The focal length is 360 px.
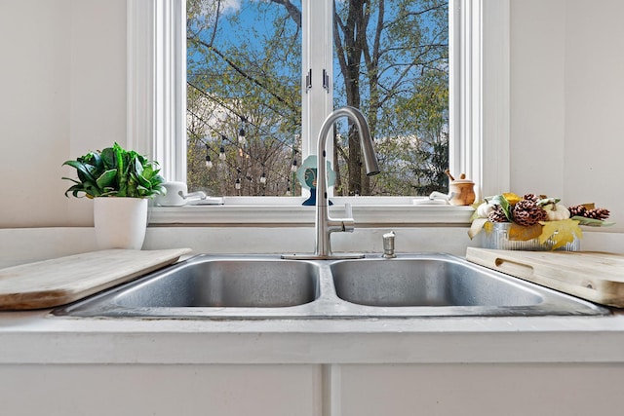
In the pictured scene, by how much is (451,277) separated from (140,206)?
0.97 meters

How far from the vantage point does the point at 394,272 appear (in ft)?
3.51

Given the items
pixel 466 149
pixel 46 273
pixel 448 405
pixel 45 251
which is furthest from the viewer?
pixel 466 149

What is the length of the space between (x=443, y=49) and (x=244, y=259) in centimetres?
120

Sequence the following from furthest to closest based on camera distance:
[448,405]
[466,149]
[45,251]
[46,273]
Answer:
[466,149], [45,251], [46,273], [448,405]

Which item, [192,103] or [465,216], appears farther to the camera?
[192,103]

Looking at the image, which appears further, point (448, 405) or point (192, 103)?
point (192, 103)

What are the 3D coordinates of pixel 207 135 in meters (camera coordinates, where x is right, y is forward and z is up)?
(-0.44, 1.49, 0.30)

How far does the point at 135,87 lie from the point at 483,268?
1.27m

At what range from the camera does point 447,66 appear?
1494 mm

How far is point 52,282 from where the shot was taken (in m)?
0.59

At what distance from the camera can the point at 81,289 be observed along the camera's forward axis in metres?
0.56

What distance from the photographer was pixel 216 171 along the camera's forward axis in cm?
148

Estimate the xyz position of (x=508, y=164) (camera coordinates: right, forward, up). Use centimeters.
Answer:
(71, 128, 16)

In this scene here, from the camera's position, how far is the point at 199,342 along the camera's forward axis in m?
0.43

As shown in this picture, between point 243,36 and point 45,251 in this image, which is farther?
point 243,36

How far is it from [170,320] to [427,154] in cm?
128

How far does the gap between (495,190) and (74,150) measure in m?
1.51

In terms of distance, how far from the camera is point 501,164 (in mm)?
1279

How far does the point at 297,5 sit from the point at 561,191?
4.10 feet

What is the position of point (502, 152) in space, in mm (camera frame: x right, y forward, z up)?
(685, 1279, 200)

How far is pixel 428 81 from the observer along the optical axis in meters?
1.50

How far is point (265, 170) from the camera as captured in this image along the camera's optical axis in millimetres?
1483
